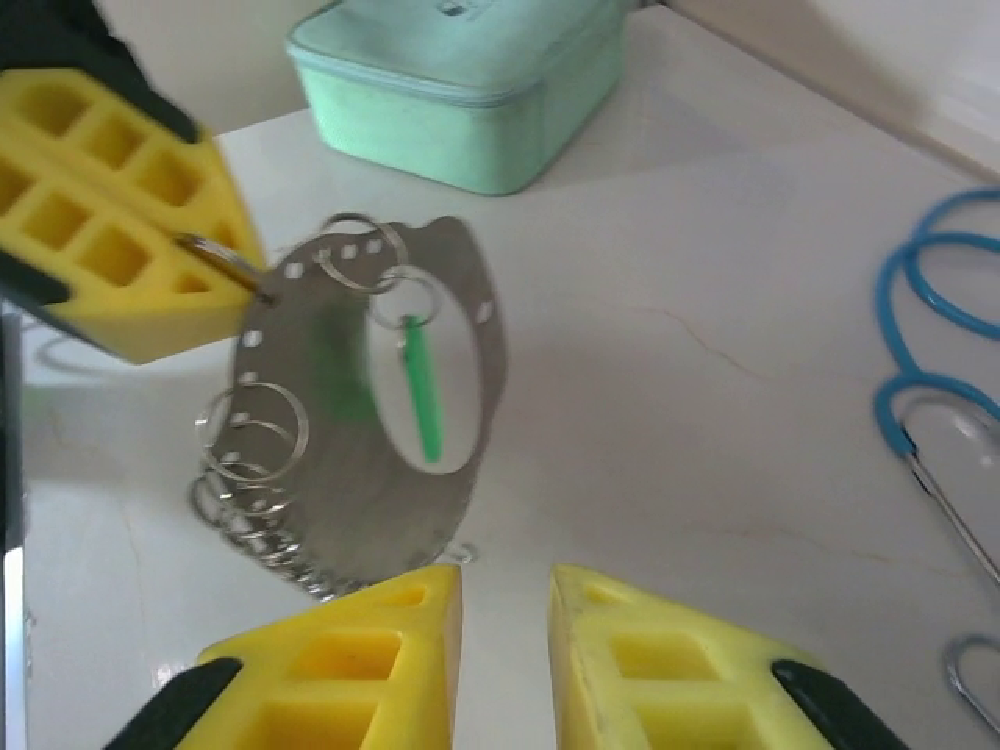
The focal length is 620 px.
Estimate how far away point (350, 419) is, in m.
0.16
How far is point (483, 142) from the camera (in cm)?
45.8
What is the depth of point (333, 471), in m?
0.16
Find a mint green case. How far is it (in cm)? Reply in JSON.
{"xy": [471, 61], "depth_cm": 45.5}
